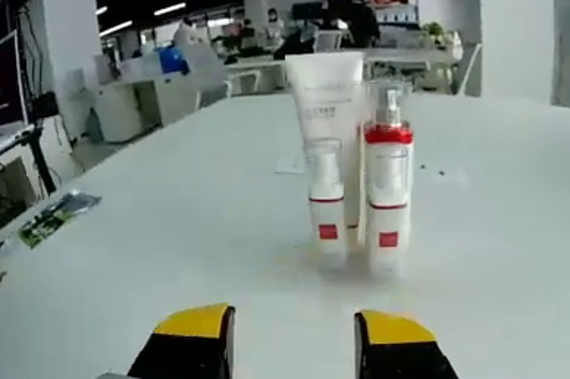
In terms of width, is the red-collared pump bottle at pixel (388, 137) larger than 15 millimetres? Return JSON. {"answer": true}
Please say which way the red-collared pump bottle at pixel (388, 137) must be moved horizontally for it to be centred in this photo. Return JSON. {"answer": "left"}
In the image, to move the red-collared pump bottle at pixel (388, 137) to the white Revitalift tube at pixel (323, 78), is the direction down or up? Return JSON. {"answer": "up"}
